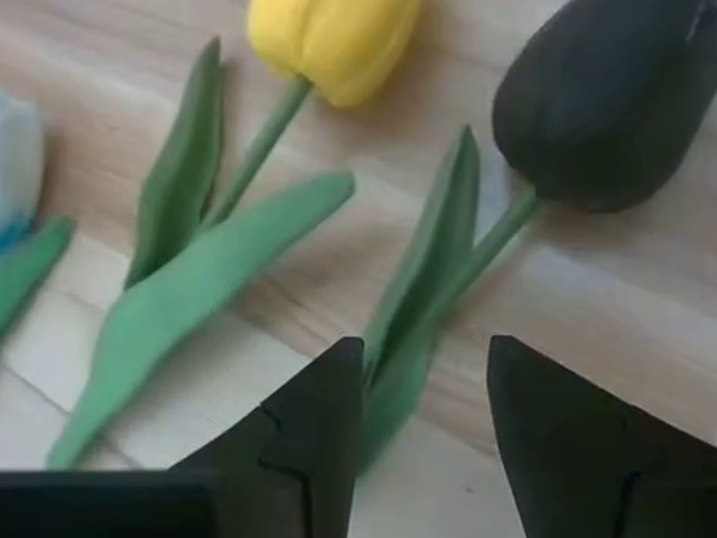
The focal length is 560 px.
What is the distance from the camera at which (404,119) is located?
12.8 centimetres

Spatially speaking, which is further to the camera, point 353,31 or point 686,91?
point 353,31

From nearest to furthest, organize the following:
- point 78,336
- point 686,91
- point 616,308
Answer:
point 686,91
point 616,308
point 78,336

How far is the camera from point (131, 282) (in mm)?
136

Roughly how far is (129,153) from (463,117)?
9.1 centimetres

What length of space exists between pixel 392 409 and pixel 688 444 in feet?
0.203

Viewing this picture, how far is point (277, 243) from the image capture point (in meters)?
0.122

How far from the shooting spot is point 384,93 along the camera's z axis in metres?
0.131

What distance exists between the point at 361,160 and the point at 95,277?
8.0 centimetres

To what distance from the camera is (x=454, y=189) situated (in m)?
0.117

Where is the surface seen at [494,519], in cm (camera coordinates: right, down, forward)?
(2.7, 4.9, 10.9)

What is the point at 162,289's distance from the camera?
0.416ft

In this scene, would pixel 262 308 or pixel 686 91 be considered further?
pixel 262 308

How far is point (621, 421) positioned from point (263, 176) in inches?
3.88

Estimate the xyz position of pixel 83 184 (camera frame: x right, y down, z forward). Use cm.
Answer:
(-7.7, -2.4, 15.8)

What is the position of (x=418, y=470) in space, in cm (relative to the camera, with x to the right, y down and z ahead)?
(1.2, 4.2, 11.5)

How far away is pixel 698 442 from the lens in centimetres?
6.4

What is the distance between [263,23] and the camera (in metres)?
0.114

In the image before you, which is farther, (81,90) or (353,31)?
(81,90)

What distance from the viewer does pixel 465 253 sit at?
0.116m

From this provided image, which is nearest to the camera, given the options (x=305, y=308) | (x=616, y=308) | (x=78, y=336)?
(x=616, y=308)

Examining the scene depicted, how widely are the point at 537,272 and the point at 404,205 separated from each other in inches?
1.27

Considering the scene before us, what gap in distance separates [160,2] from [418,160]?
3.66 inches
